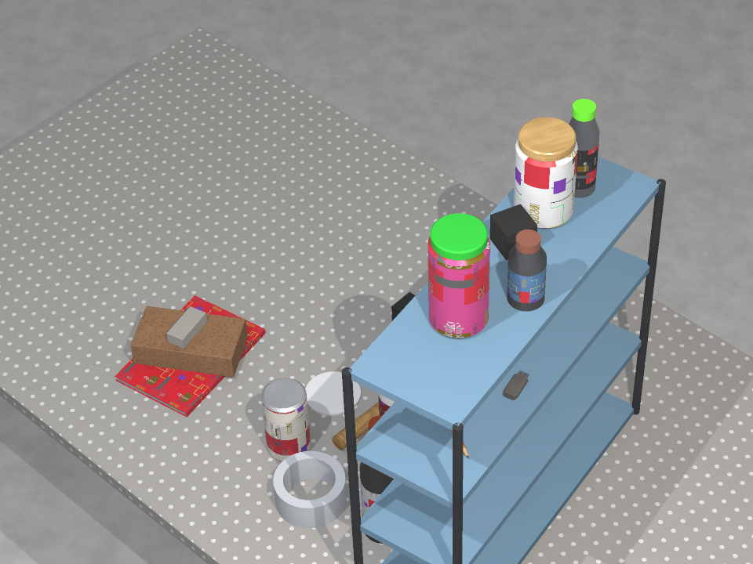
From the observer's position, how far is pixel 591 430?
2.72m

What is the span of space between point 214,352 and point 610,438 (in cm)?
61.7

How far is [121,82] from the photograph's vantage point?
3.34 metres

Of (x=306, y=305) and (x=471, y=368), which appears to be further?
(x=306, y=305)

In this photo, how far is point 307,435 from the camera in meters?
2.69

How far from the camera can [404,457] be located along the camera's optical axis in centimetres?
230.6

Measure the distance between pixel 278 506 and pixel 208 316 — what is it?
371 millimetres

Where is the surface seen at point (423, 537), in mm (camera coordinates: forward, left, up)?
(2407, -62, -338)

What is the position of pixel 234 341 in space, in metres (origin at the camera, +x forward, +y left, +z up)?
(2.815, 0.219, -0.091)

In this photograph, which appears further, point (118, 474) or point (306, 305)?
point (306, 305)

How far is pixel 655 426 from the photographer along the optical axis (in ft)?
8.99

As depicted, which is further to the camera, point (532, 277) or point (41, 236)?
point (41, 236)

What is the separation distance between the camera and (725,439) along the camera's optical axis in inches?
107.05

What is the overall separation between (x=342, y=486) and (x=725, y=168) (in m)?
1.95

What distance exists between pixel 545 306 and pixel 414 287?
0.70 meters

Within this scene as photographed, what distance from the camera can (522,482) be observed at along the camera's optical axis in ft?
8.09

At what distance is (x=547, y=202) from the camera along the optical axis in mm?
2327
